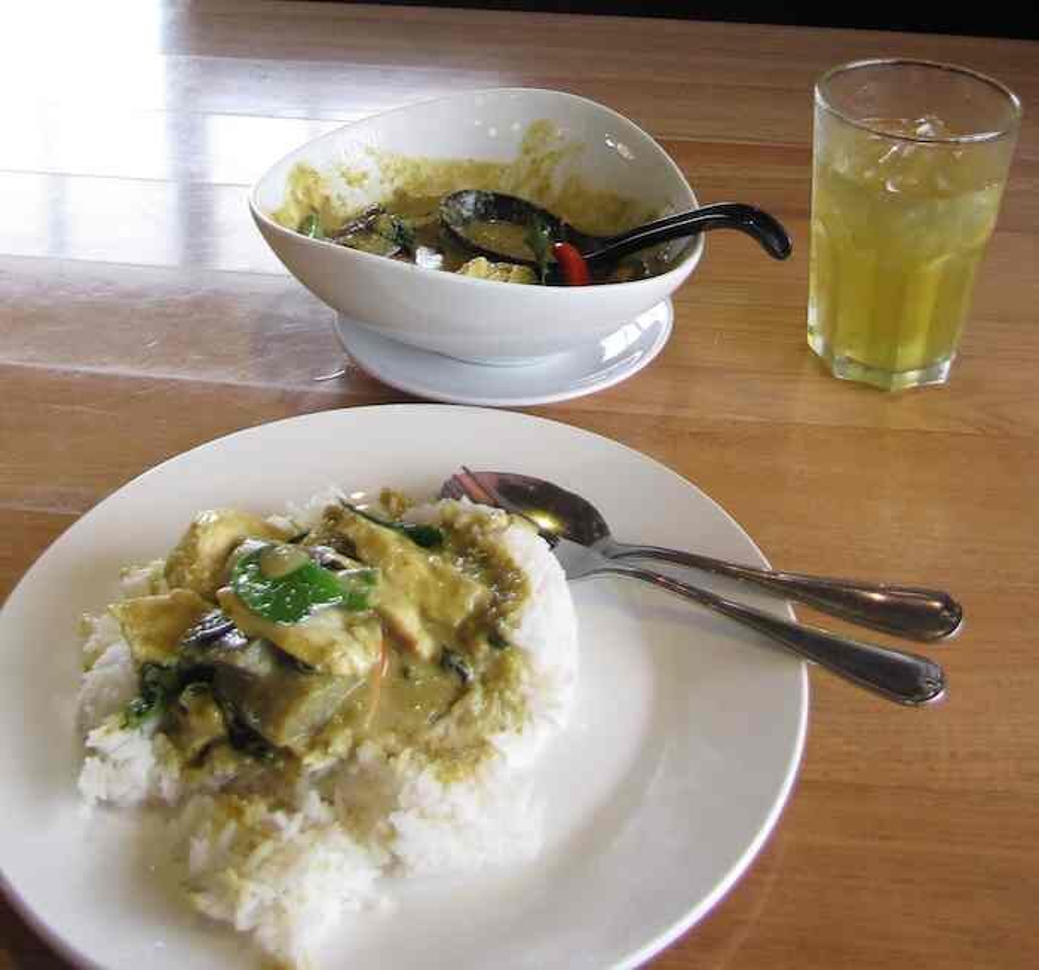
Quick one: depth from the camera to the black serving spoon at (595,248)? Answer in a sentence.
From the viewpoint of this photo, the black serving spoon at (595,248) is 851 mm away.
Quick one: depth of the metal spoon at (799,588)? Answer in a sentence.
From the viewpoint of this photo, the metal spoon at (799,588) is 670 mm away.
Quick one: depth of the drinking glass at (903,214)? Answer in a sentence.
From the viewpoint of this photo, the drinking glass at (903,214) is 787 mm away.
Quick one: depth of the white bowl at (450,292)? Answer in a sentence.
From the viewpoint of this photo, the white bowl at (450,292) is 748 mm away.
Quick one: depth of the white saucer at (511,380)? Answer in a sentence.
From the viewpoint of this photo, the white saucer at (511,380) is 797 mm away.
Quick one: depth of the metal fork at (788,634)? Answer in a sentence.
From the viewpoint of this photo, the metal fork at (788,634) is 649 mm away.
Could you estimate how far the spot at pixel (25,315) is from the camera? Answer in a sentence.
The distance from the camera to the spot at pixel (25,315) comes out to 849 mm.
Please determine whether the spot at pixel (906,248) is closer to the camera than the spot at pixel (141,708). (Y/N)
N
